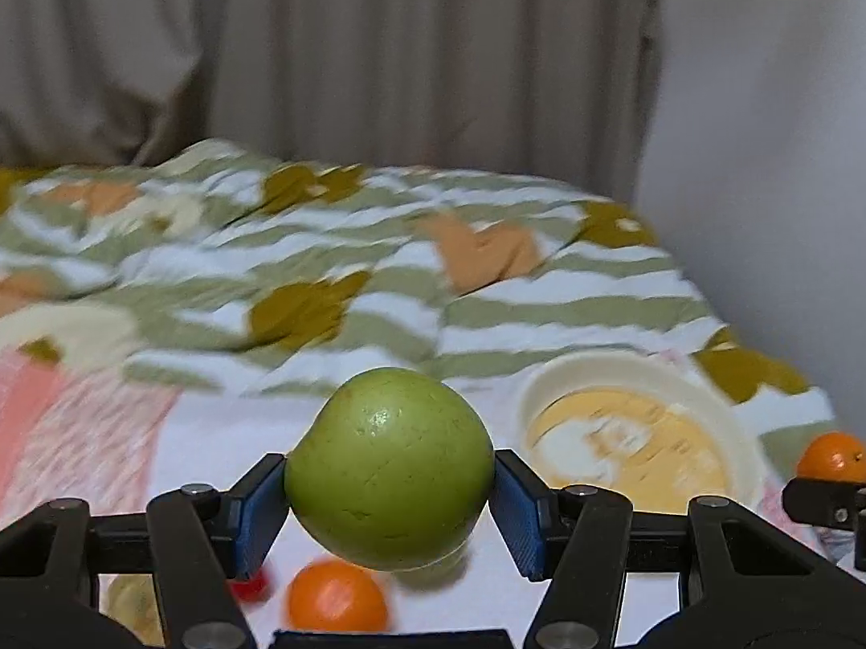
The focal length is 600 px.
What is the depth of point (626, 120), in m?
1.38
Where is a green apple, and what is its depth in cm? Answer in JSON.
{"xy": [389, 471], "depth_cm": 12.5}
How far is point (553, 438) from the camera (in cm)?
44.1
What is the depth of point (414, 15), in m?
1.28
